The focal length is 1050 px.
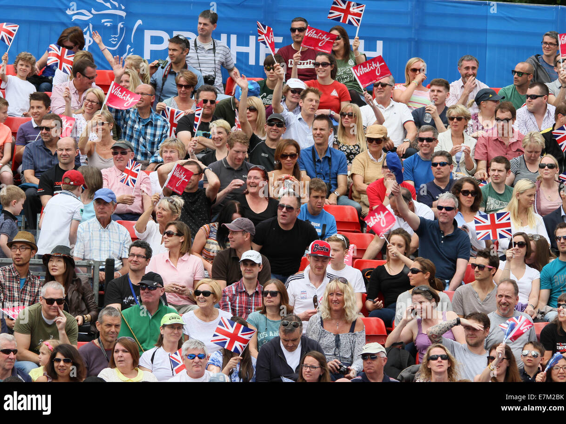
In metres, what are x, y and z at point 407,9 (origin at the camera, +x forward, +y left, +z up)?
(16.06, -1.91, 3.09)

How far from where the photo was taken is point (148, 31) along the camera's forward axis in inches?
611

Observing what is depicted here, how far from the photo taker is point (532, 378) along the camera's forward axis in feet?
30.4

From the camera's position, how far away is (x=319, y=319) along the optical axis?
31.4 feet

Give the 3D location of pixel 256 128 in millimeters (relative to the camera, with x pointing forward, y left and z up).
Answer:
(12930, 324, 1033)

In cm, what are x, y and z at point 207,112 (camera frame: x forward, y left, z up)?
(1296, 93, 123)

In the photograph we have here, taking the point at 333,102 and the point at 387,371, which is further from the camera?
the point at 333,102

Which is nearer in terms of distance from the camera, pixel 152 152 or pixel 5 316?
pixel 5 316

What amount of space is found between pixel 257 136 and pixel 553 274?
3.99m

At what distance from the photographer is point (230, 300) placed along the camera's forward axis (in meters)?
10.1

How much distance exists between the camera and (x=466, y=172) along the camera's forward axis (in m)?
13.2

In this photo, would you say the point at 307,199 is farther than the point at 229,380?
Yes

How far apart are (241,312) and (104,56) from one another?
6.74m

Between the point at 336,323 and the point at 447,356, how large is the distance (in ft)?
3.79

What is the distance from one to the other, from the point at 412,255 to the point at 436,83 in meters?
3.56

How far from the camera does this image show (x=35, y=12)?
50.6ft

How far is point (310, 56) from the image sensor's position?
598 inches

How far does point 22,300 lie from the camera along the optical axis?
383 inches

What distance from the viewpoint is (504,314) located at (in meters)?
9.94

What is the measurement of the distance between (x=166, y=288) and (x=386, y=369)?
227 centimetres

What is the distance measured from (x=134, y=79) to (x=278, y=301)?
16.2 feet
